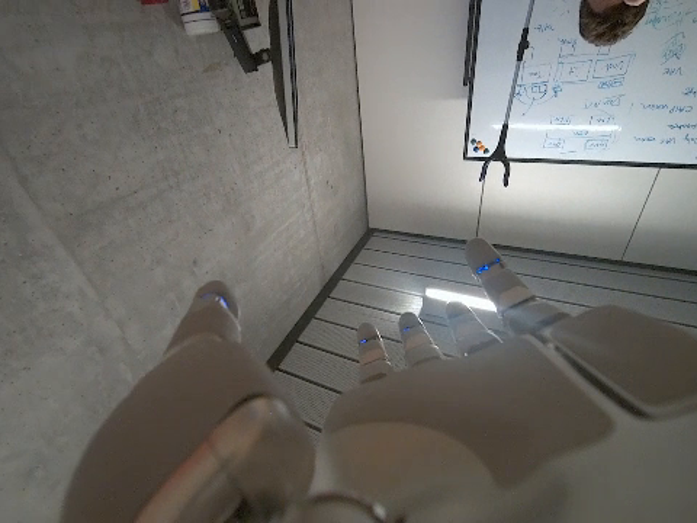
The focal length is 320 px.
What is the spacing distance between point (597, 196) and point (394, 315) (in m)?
1.384

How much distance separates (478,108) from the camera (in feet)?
5.920

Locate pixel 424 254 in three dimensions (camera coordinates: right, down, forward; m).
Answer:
(0.578, -0.041, 2.461)

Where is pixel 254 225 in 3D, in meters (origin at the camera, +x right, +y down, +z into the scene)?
(-0.450, -0.154, 1.547)

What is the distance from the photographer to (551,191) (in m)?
2.072

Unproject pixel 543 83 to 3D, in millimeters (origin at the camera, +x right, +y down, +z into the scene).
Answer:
(955, -796, 1629)

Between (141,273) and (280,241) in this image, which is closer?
(141,273)

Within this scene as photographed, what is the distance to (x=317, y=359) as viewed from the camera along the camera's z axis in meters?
1.782

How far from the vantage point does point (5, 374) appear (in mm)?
787

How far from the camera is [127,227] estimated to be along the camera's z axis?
1014 mm

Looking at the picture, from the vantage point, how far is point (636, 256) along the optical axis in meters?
2.042

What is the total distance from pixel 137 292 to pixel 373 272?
5.171ft

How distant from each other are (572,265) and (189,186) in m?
2.286

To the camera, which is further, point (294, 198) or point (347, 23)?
point (347, 23)

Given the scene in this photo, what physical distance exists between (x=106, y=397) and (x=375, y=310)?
1.415 m

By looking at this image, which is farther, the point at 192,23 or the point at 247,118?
the point at 247,118

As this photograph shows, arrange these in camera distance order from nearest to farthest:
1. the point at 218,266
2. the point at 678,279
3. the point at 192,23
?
the point at 192,23 → the point at 218,266 → the point at 678,279

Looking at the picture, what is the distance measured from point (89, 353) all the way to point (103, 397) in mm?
156

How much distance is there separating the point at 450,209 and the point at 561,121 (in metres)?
0.878

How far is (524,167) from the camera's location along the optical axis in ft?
6.788

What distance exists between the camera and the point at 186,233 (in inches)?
47.64

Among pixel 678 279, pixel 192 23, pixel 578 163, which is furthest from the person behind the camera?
pixel 678 279

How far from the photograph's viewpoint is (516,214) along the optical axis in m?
2.237
